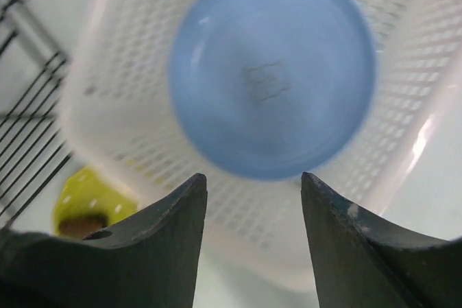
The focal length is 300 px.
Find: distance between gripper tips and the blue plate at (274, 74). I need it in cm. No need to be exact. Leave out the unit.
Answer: 17
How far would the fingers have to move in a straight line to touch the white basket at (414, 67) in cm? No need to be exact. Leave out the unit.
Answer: 17
